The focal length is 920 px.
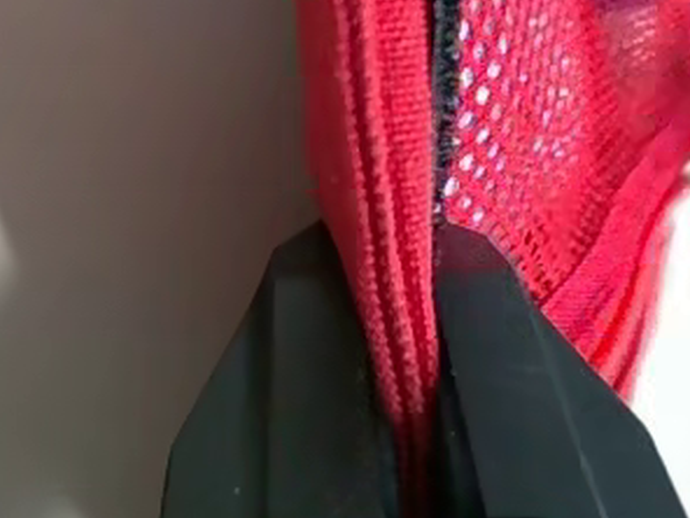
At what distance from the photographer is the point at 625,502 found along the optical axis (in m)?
0.06

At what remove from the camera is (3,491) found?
0.253 ft

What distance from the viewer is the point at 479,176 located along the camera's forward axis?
4.29 inches

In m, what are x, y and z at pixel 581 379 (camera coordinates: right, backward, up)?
(0.017, -0.068, -0.008)

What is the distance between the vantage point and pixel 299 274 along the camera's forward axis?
0.07 metres

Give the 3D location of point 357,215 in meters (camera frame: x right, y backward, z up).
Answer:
(0.001, -0.069, 0.003)

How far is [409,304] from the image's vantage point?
6.8 cm

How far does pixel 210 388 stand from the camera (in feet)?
0.22

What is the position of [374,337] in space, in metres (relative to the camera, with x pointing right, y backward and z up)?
(0.002, -0.068, -0.006)

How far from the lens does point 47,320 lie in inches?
3.22

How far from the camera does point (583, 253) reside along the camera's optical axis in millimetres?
150

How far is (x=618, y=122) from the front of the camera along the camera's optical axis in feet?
0.59

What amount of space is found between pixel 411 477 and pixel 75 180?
41mm
